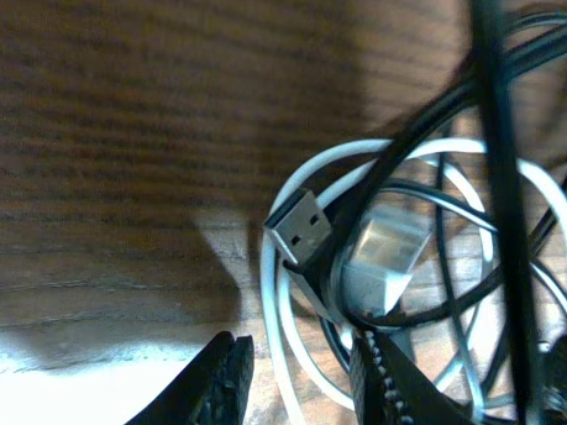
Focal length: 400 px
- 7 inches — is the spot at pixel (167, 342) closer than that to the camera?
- Yes
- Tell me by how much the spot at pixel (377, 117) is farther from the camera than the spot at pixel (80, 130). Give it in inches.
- The spot at pixel (377, 117) is more remote from the camera than the spot at pixel (80, 130) by 0.9 inches.
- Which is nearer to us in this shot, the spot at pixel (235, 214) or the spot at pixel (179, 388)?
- From the camera's viewpoint, the closer of the spot at pixel (235, 214) and the spot at pixel (179, 388) is the spot at pixel (179, 388).
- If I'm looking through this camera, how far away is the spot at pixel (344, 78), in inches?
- The distance between the lens and the spot at pixel (344, 78) is 3.4 inches.
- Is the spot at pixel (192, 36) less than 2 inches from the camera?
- No
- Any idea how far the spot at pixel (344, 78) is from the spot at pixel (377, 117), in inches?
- The distance of the spot at pixel (344, 78) from the spot at pixel (377, 117) is about 0.5 inches.
